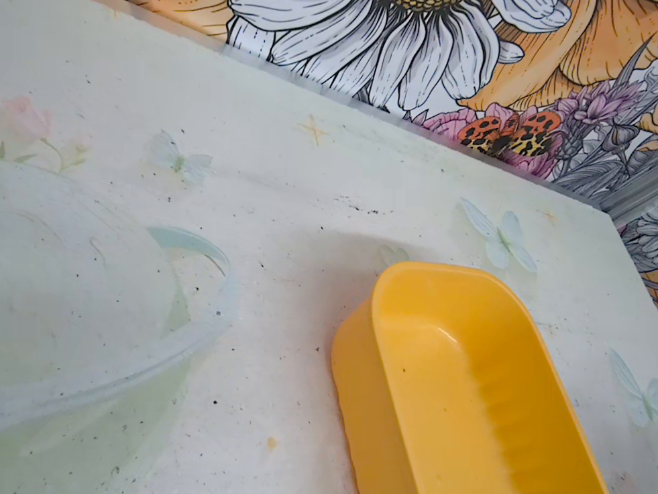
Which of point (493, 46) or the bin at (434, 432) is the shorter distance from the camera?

The bin at (434, 432).

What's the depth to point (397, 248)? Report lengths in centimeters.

41.4 centimeters.

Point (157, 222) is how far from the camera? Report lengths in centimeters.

28.8 centimeters.

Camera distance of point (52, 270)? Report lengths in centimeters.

23.7 centimeters.

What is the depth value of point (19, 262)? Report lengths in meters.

0.229 meters.

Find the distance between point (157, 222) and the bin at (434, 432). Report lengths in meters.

0.239 meters.

